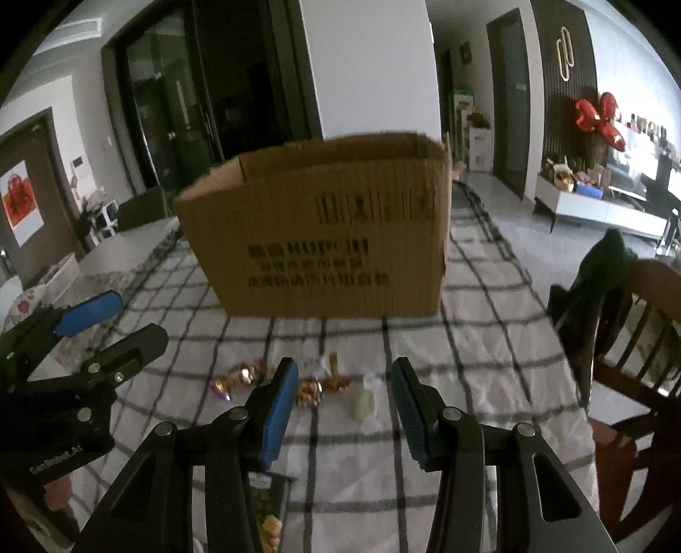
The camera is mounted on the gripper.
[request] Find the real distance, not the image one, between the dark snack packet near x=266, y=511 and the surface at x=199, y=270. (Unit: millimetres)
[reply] Approximately 374 millimetres.
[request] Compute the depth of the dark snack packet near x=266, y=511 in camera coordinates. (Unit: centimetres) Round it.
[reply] Around 12 centimetres.
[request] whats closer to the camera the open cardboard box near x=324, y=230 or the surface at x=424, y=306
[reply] The closer one is the open cardboard box near x=324, y=230.
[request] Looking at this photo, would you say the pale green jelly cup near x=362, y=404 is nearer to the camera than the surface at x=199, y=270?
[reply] Yes
